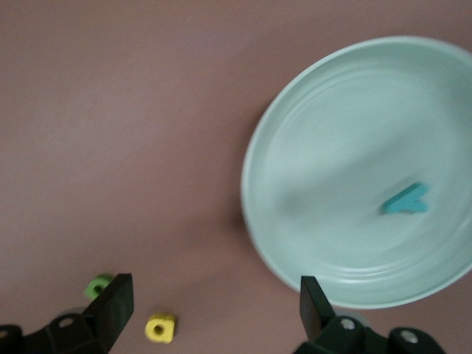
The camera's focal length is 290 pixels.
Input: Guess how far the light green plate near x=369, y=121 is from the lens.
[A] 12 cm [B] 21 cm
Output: B
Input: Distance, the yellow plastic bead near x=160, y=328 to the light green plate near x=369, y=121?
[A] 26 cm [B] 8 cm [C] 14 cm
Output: A
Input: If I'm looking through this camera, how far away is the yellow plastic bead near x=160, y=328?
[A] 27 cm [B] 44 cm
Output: A
